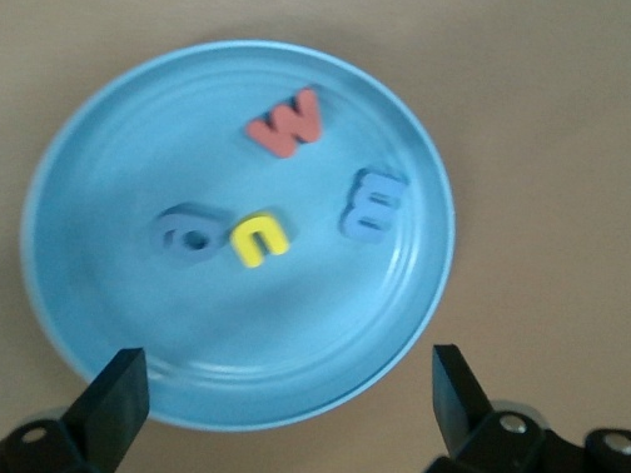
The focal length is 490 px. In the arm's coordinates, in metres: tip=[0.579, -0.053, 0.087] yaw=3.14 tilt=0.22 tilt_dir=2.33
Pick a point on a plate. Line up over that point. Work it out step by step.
Plate: pixel (238, 215)
Spot straight below the gripper: (273, 250)
Error right in the image ≈ -0.016 m
Error up in the image ≈ 0.018 m
Image right, in the arm's axes = (cos(yaw), sin(yaw)) = (cos(3.14), sin(3.14)) = (-1.000, 0.002)
Image up, in the arm's axes = (-sin(yaw), cos(yaw)) = (-0.002, -1.000)
Move = error right × image right + error up × image up = -0.016 × (-1.000, 0.002) + 0.018 × (-0.002, -1.000) = (0.016, -0.018) m
Target = tip + move = (0.579, -0.053) + (0.016, -0.018) = (0.595, -0.071) m
Length of the move = √(0.016² + (-0.018)²) = 0.024 m
Lined up already (within 0.02 m)? 0.024 ≥ 0.02, so no
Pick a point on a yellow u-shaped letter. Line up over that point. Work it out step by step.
Yellow u-shaped letter: pixel (261, 224)
Spot straight below the gripper: (273, 250)
Error right in the image ≈ -0.006 m
Error up in the image ≈ 0.015 m
Image right, in the arm's axes = (cos(yaw), sin(yaw)) = (cos(3.14), sin(3.14)) = (-1.000, 0.002)
Image up, in the arm's axes = (-sin(yaw), cos(yaw)) = (-0.002, -1.000)
Move = error right × image right + error up × image up = -0.006 × (-1.000, 0.002) + 0.015 × (-0.002, -1.000) = (0.006, -0.015) m
Target = tip + move = (0.579, -0.053) + (0.006, -0.015) = (0.585, -0.068) m
Length of the move = √(0.006² + (-0.015)²) = 0.016 m
Lined up already (within 0.02 m)? 0.016 < 0.02, so yes
